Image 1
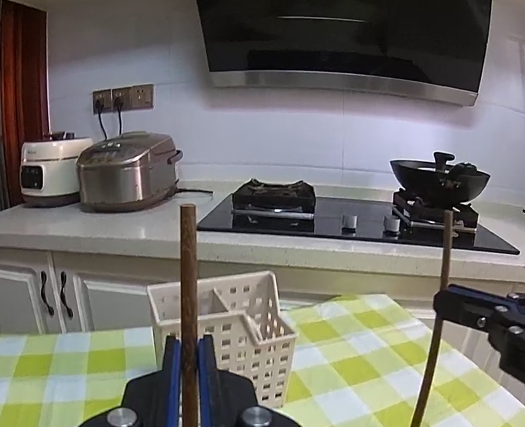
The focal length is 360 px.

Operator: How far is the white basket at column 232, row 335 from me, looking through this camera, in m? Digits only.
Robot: 0.332
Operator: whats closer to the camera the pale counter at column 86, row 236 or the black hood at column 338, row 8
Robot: pale counter
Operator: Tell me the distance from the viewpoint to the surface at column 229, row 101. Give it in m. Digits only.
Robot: 1.225
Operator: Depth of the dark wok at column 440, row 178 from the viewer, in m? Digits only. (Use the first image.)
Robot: 0.823
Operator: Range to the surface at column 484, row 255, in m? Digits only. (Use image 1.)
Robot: 0.691
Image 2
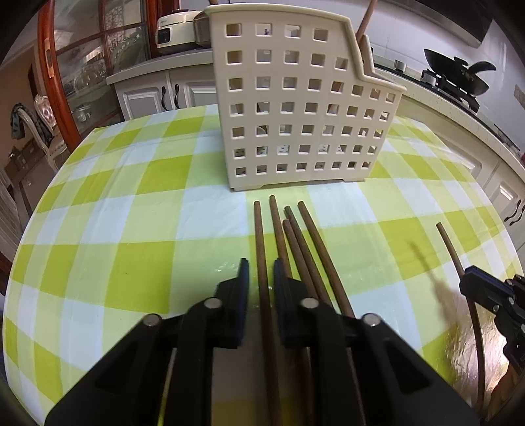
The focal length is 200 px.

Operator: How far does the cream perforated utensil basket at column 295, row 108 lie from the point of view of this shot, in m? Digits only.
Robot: 0.121
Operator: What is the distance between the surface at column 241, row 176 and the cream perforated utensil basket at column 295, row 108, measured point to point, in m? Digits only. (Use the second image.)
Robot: 0.070
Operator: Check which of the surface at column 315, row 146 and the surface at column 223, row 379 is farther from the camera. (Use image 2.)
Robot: surface at column 315, row 146
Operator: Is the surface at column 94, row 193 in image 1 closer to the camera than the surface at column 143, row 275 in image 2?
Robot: No
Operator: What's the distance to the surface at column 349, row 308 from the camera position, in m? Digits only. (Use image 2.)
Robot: 0.111
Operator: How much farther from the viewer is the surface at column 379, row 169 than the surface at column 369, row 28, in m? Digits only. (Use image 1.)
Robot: 0.279
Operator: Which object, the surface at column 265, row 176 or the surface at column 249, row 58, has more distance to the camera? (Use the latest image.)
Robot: surface at column 265, row 176
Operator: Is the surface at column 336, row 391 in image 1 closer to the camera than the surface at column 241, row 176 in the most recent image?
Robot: No
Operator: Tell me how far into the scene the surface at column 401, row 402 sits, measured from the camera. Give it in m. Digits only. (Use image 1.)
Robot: 0.398
